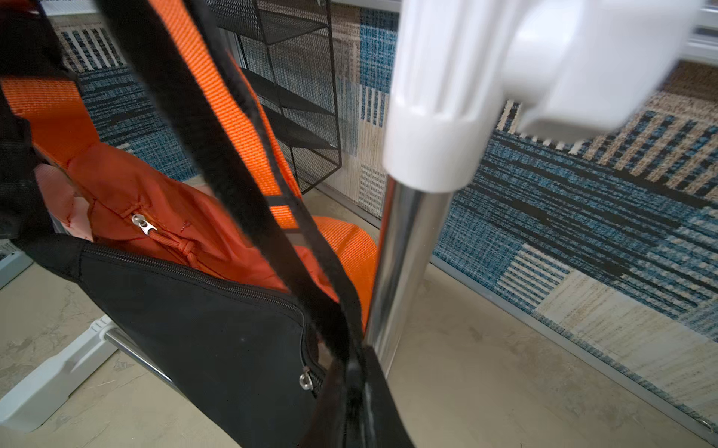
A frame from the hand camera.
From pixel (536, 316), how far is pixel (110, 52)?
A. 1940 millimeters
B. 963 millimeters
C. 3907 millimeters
B
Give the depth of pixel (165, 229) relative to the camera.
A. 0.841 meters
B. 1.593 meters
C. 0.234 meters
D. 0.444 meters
C
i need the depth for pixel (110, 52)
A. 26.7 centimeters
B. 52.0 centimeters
B
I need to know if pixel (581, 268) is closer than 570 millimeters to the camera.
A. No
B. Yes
B
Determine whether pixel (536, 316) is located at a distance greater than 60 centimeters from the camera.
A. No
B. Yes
A
